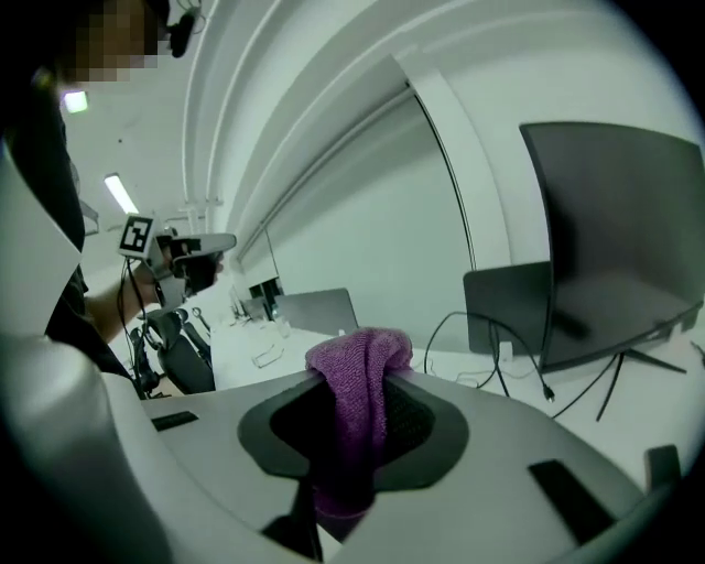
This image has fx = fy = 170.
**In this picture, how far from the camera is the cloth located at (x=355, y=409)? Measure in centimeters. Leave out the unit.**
8.0

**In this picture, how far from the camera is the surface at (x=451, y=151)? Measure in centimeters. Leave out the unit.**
34.2

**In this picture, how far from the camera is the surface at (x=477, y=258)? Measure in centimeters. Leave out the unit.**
38.3

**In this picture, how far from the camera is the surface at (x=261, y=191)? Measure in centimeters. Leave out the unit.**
107.3

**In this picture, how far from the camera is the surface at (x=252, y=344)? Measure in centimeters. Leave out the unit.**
99.7

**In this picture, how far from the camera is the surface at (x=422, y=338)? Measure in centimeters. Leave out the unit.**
80.1

